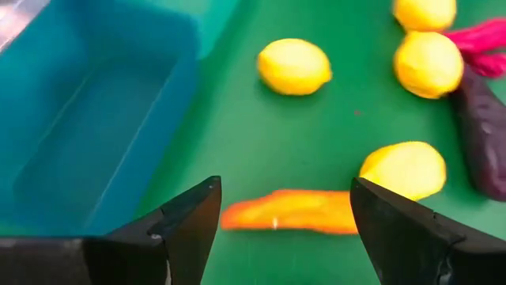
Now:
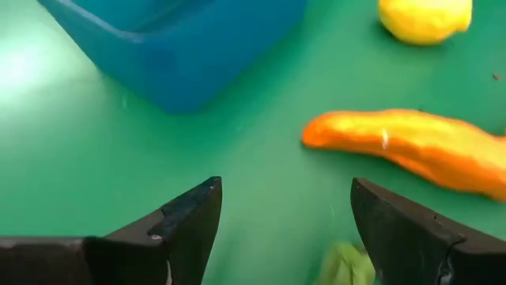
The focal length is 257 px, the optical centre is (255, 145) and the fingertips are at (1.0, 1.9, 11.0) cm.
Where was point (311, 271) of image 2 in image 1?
out of view
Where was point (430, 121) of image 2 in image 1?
[302, 198]
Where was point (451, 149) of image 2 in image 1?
[319, 219]
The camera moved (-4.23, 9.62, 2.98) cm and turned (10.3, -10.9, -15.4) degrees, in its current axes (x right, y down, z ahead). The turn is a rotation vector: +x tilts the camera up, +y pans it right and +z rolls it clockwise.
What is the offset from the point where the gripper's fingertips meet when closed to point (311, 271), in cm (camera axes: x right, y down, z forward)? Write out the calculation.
Match in image 1: out of view, so can't triangulate
Estimated depth ≈ 12.9 cm
Right of the camera = (x − centre x) × depth ÷ focal length = (311 − 255) × 12.9 ÷ 257 = 2.8 cm
Down from the camera = (y − centre y) × depth ÷ focal length = (271 − 145) × 12.9 ÷ 257 = 6.3 cm
Offset = (right, down, depth) − fingertips = (2.8, 6.3, 12.9) − (1.0, 1.9, 11.0) = (1.8, 4.4, 1.9) cm
Would the fingertips close on that exact spot? no
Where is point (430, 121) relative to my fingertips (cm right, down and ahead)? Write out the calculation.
Match in image 1: (302, 198)
Lens distortion: small
With the camera's turn undone = (302, 198) rotated by (-10.3, 10.9, 15.4) degrees = (334, 271)
Disparity in y = 271 − 121 = 150 px
Pixels from centre = 271 − 145 = 126 px
Depth = (focal length × move down − pixels from centre × move ahead) ÷ disparity = (257 × 9.62 − 126 × 2.98) ÷ 150 = (2472.34 − 375.48) ÷ 150 = 2096.86 ÷ 150 = 14.0 cm
Right of the camera ≈ 9.7 cm
Down from the camera ≈ -1.3 cm
Offset = (right, down, depth) − fingertips = (9.7, -1.3, 14.0) − (1.0, 1.9, 11.0) = (8.7, -3.2, 3.0) cm
Would the fingertips close on that exact spot? no
